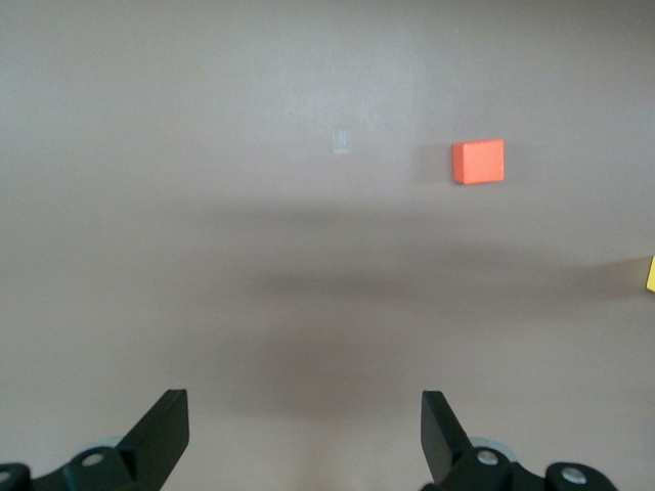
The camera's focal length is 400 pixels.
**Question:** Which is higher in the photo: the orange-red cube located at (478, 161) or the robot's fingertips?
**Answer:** the orange-red cube located at (478, 161)

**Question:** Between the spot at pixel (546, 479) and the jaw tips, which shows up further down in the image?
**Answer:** the spot at pixel (546, 479)

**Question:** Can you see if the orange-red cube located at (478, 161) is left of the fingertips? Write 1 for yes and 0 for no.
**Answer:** 0

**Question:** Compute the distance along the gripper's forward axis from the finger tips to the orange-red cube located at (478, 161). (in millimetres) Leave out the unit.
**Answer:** 340

